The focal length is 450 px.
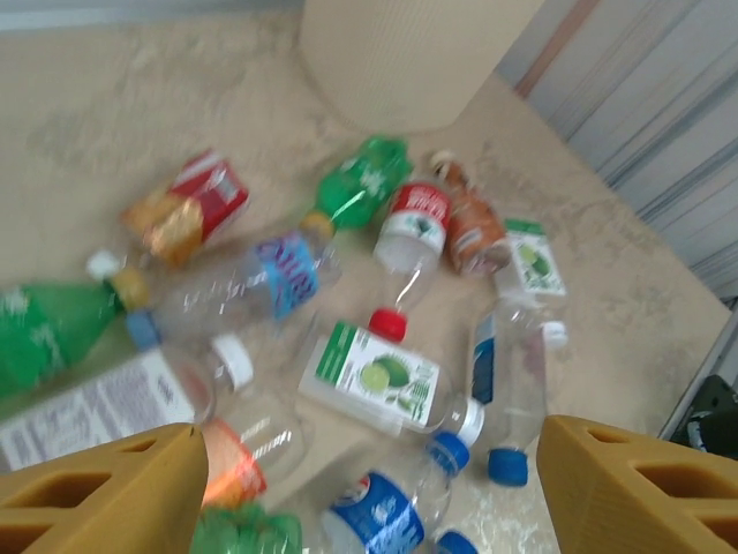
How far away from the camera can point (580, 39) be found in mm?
693

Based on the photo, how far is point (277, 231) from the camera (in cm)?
43.2

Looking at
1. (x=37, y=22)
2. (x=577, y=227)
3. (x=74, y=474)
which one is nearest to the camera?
(x=74, y=474)

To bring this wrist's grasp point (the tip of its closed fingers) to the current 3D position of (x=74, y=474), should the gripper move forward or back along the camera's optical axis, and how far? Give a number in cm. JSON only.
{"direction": "back", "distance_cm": 2.2}

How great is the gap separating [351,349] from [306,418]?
0.065 metres

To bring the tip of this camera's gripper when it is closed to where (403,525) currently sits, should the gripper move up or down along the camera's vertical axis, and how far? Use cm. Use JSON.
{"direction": "down", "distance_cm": 12.4}

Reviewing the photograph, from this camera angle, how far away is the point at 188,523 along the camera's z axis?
3.44 inches

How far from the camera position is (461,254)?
17.64 inches

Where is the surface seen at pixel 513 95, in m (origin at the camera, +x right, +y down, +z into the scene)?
(0.242, -0.289, 0.724)

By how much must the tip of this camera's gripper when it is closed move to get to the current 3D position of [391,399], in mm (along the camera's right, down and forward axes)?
(20, 61, 247)

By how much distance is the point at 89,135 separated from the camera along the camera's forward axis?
1.360ft

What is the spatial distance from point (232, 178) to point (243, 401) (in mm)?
175

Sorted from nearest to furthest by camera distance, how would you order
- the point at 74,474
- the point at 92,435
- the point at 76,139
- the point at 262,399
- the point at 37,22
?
the point at 74,474
the point at 92,435
the point at 262,399
the point at 76,139
the point at 37,22

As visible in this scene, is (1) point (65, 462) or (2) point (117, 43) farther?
(2) point (117, 43)

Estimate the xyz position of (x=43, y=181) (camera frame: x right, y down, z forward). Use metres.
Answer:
(-0.272, -0.078, 0.377)

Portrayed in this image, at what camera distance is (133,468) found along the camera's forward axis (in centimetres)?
7.1

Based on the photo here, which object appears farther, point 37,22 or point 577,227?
point 577,227

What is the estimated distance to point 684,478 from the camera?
0.070m

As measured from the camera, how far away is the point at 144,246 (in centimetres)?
33.0

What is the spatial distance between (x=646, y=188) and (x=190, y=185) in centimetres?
68.9

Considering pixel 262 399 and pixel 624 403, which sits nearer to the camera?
pixel 262 399

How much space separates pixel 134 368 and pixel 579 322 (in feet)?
1.483

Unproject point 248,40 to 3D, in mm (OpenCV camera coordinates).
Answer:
(-147, -294, 564)

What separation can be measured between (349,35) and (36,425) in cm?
43.7

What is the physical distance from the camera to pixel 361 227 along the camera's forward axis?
46.1 cm

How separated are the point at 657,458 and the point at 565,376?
0.432 meters

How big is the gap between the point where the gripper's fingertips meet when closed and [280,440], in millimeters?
215
